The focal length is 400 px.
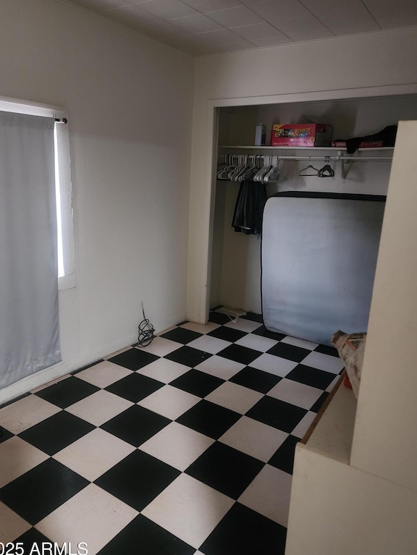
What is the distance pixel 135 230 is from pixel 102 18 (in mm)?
1534

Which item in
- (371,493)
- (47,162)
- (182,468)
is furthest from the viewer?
(47,162)

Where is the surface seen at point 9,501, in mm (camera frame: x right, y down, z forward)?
(-902, 1019, 1860)

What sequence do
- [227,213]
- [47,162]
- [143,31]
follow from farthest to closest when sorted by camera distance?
[227,213]
[143,31]
[47,162]

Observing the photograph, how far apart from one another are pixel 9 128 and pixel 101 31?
1.08 meters

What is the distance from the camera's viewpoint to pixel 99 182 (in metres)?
2.98

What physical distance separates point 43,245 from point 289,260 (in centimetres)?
211

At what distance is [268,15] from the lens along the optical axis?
8.33ft

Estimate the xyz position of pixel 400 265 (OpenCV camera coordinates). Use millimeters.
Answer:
(467, -30, 964)

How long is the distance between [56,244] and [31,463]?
1.32 metres

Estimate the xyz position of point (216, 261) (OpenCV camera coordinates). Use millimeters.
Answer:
(87, -180, 4508)

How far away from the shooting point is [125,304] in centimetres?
342

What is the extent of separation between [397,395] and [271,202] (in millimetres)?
2836

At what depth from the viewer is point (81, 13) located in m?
2.62

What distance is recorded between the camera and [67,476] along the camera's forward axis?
2.03 m

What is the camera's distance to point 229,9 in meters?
2.47

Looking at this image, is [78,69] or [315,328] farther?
[315,328]

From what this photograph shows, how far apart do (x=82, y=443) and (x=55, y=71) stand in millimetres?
2278

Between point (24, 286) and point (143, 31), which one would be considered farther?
point (143, 31)

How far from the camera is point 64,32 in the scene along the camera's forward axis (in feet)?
8.39

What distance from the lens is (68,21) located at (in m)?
2.56

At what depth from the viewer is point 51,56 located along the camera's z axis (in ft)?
8.25

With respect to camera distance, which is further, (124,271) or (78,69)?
(124,271)
